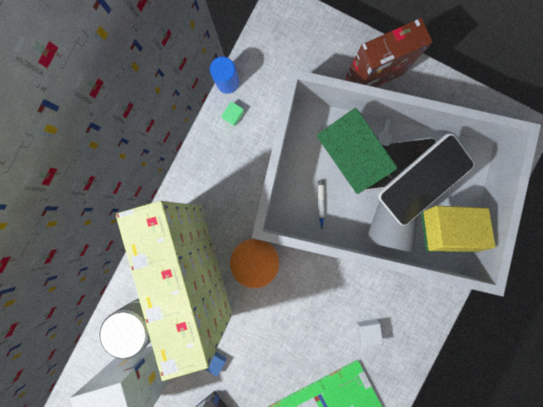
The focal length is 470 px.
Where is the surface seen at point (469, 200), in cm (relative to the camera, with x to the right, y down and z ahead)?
(34.2, -0.5, 81.7)

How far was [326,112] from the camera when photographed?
0.824 metres

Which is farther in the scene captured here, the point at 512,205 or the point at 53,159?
the point at 53,159

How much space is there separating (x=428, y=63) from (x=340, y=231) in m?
0.331

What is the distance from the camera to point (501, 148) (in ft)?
2.573

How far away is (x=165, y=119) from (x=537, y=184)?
1.294 metres

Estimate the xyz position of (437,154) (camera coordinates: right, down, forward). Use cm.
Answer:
(24.9, -7.3, 71.2)

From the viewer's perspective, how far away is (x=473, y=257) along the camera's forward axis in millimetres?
799

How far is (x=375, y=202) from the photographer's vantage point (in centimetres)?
81.9

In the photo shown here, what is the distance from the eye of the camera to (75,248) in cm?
114.7

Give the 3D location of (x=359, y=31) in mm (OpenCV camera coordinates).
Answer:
(154, -301, 830)

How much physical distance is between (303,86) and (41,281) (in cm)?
73.2

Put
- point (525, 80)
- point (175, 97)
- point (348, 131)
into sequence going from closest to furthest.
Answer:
point (348, 131) → point (525, 80) → point (175, 97)

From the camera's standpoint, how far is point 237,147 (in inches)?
32.59

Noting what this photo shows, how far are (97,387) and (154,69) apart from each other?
0.689 m

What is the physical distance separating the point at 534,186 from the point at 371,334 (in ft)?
3.948

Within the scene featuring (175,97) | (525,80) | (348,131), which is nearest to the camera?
(348,131)

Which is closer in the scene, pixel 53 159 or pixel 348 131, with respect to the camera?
pixel 348 131

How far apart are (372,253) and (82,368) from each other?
54.0 centimetres

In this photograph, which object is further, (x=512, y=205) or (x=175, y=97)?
(x=175, y=97)

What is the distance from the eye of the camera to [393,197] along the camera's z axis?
72.0 cm

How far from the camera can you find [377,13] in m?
0.932

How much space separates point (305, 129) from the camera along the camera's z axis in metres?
0.824
